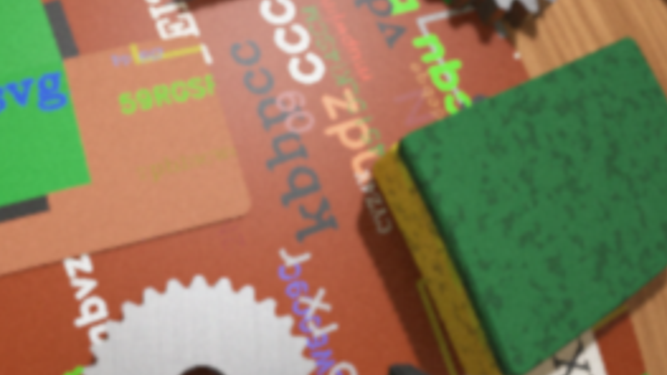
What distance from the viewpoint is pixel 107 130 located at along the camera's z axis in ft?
0.514

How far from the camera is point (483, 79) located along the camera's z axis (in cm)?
19.8

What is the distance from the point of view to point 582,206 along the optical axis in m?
0.166

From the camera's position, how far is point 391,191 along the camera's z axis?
0.169 m

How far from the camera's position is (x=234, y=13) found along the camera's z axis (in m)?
0.178

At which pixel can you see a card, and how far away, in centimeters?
(69,160), 15.1 centimeters

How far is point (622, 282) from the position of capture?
0.540 feet

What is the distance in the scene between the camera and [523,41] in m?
0.210

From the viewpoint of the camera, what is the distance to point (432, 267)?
164 millimetres

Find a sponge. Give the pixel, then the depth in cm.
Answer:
[546, 206], 16.2 cm
